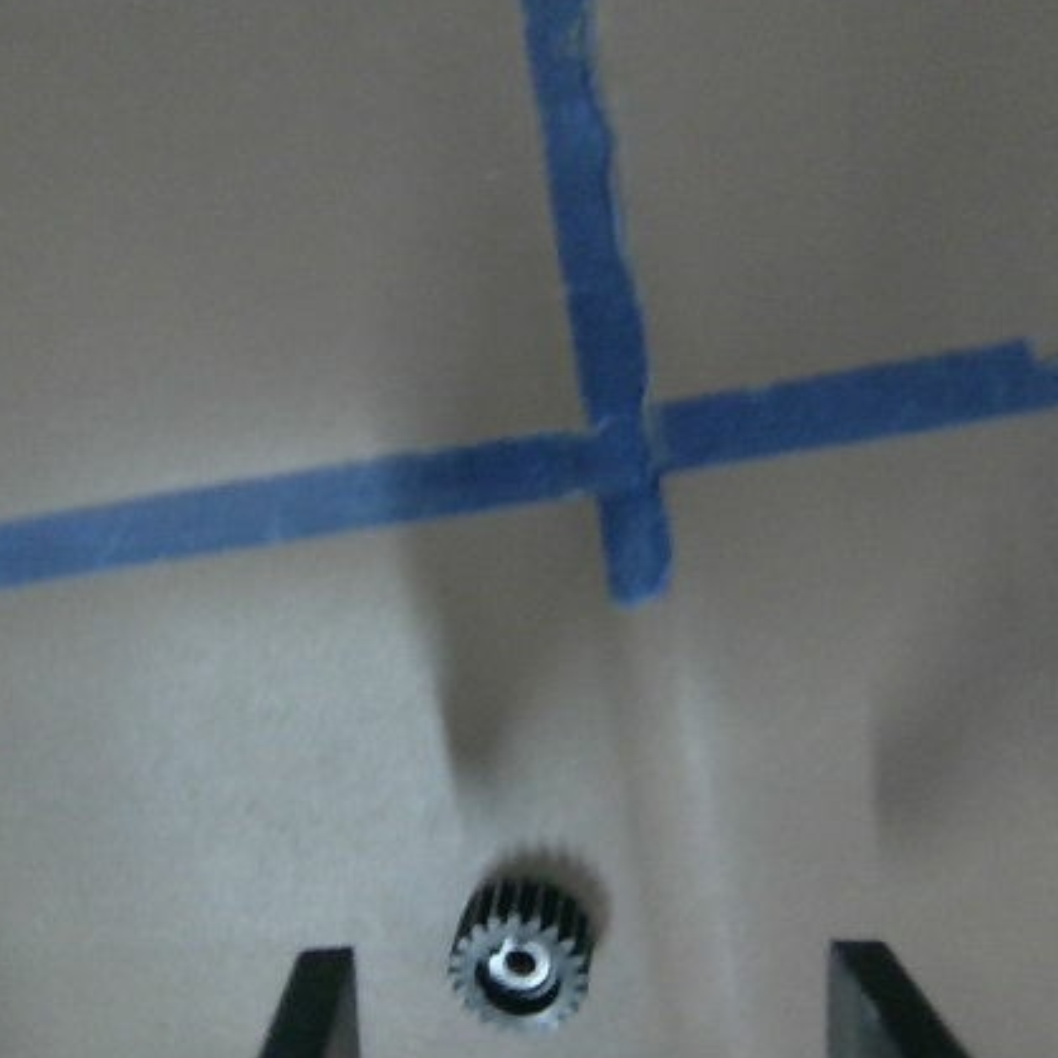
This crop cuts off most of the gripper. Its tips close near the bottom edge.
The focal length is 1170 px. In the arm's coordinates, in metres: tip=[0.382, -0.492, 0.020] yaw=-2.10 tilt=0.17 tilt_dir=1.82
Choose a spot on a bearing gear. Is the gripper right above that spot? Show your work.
Bearing gear: at (521, 943)
Going straight down, the gripper lands at: (599, 917)
Error right in the picture ≈ -0.011 m
Error up in the picture ≈ -0.003 m
Picture right, in the arm's axes = (cos(yaw), sin(yaw)) = (cos(-2.10), sin(-2.10)) = (-0.505, -0.863)
Picture up, in the arm's axes = (-sin(yaw), cos(yaw)) = (0.863, -0.505)
Move = error right · picture right + error up · picture up = -0.011 · (-0.505, -0.863) + (-0.003) · (0.863, -0.505) = (0.003, 0.011) m
Target = tip + move = (0.382, -0.492) + (0.003, 0.011) = (0.385, -0.481) m
Length of the move = √(0.003² + 0.011²) = 0.011 m
Lined up (within 0.02 m)? 0.011 < 0.02, so yes
